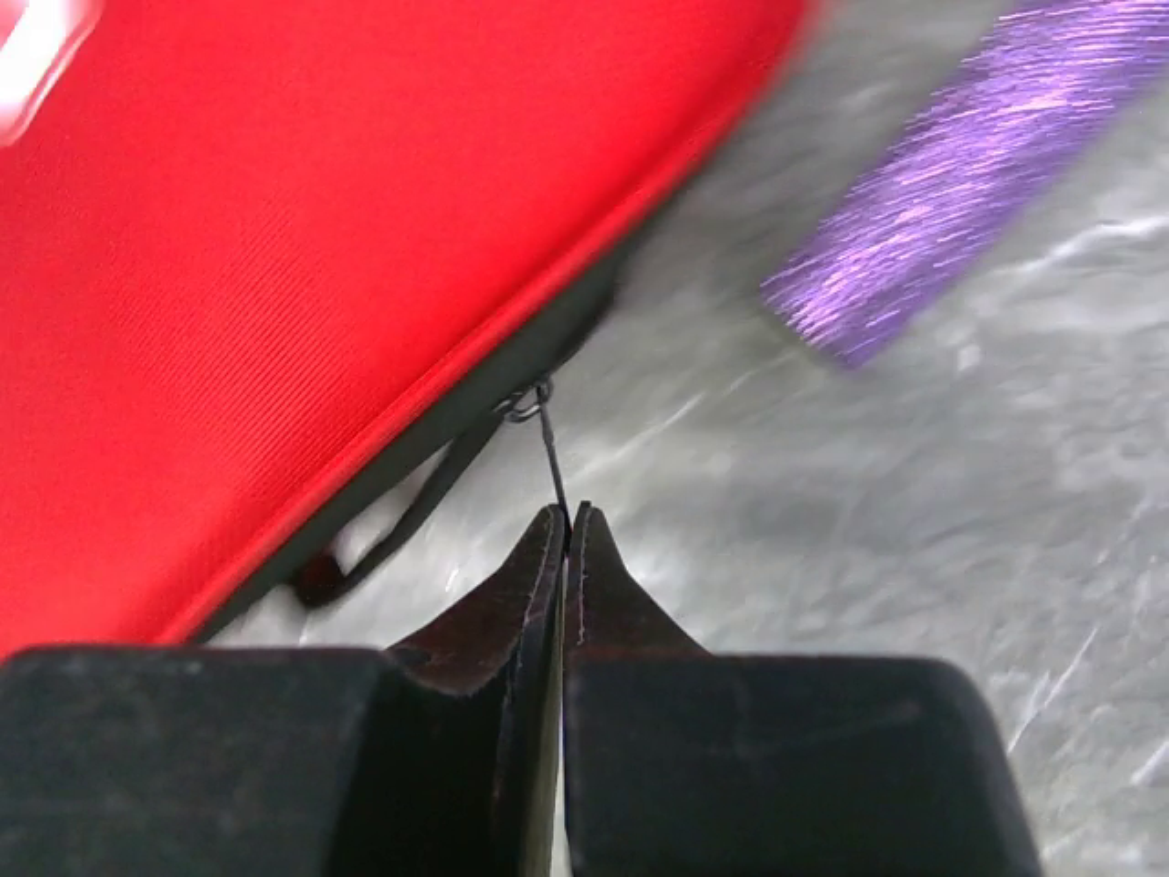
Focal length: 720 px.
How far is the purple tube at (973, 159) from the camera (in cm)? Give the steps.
Real span ≈ 3.6 cm
Edge pixels: (924, 110), (1022, 208)
Span in the image = √((1022 − 924)² + (208 − 110)²) = 139 px
Distance from the camera = focal length × real span / span in the image = 720 × 3.6 / 139 = 18.6 cm
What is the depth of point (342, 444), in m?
0.126
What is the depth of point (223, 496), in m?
0.130
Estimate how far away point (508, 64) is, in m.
0.111
